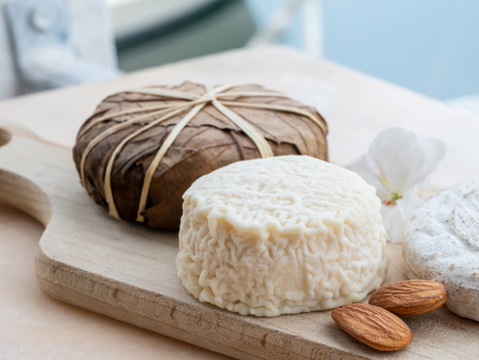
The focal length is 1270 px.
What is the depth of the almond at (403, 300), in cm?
36.3
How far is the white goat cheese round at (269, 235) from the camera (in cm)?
36.9
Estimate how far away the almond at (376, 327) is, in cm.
35.6
